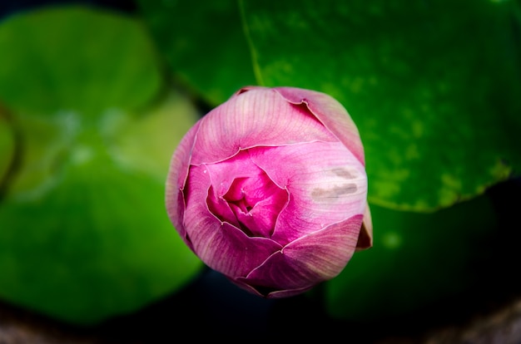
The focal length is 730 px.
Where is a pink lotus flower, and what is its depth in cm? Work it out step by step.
Location: (272, 189)
Edges: (250, 86), (294, 294)
Apparent span = √((294 - 250)² + (294 - 86)²) = 213 px
Physical span ≈ 6.7 cm
Distance = focal length · physical span / apparent span = 730 · 6.7 / 213 = 23.0 cm
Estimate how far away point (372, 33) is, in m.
0.307
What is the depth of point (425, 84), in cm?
30.9
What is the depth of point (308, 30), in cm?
30.6
